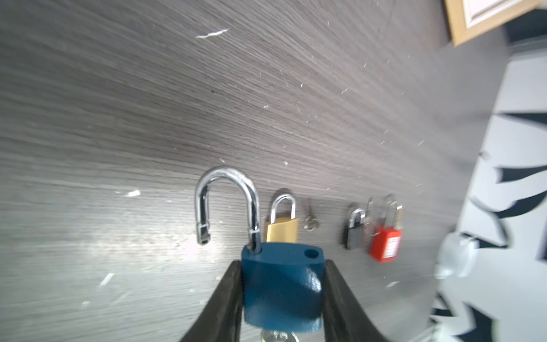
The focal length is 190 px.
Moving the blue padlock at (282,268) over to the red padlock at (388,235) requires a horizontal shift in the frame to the right.
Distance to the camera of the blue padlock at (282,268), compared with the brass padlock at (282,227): closer.
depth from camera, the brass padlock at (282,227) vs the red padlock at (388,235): closer
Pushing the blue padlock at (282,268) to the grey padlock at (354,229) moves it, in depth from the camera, farther
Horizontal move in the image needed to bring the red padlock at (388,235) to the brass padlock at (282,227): left.
